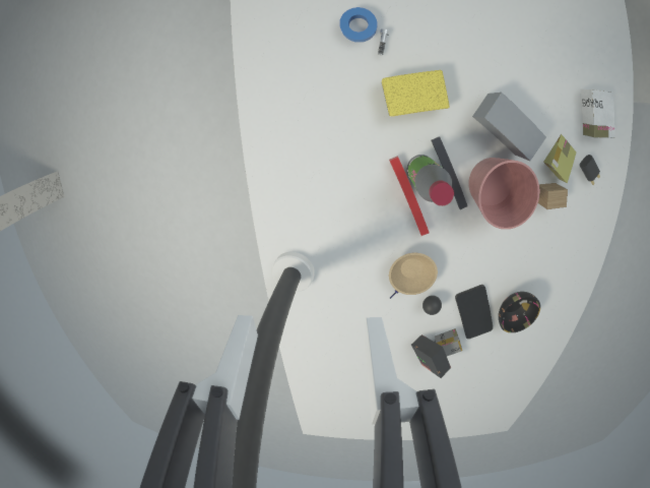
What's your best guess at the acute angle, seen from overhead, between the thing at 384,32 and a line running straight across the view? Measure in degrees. 80°
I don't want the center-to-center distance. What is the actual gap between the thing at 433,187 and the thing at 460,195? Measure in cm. 1.1 centimeters
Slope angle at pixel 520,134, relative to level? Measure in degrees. 0°
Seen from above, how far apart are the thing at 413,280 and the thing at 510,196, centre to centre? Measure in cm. 23.1 centimeters
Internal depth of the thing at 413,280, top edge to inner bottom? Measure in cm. 2.4 centimeters
